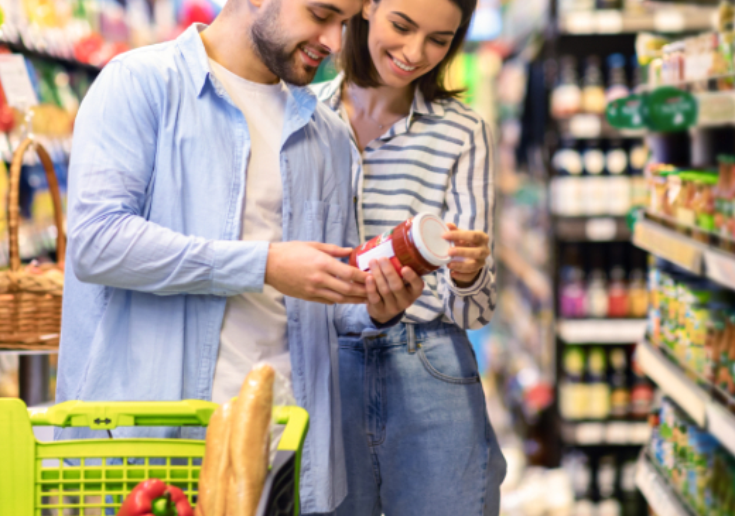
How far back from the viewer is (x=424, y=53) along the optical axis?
2118 millimetres

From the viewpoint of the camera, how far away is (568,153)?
475 centimetres

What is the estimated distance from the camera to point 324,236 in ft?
6.33

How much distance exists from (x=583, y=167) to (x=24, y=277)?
302 centimetres

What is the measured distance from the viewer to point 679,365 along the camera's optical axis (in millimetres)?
2794

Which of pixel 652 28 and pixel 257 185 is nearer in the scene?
pixel 257 185

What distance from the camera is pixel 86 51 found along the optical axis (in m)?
4.96

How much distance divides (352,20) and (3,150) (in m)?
1.96

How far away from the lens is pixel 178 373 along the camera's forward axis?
1.70 m

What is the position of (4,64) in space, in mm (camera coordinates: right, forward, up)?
(-1034, 2836, 552)

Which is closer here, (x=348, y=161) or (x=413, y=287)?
(x=413, y=287)

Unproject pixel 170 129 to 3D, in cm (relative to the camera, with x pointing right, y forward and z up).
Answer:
(-34, 173, 22)

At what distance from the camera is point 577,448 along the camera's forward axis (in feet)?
15.5

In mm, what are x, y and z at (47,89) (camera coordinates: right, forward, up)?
(-1495, 4651, 785)

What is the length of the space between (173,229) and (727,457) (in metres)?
1.50

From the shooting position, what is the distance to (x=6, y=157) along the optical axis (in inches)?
147

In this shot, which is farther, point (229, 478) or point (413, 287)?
point (413, 287)

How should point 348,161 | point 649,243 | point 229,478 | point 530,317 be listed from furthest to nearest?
point 530,317, point 649,243, point 348,161, point 229,478

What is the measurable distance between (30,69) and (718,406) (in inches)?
128

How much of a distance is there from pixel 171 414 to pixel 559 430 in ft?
11.3

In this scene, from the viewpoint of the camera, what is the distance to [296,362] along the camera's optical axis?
181 centimetres

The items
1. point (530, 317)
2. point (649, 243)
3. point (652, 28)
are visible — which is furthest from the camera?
point (530, 317)

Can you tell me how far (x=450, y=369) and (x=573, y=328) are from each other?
106 inches
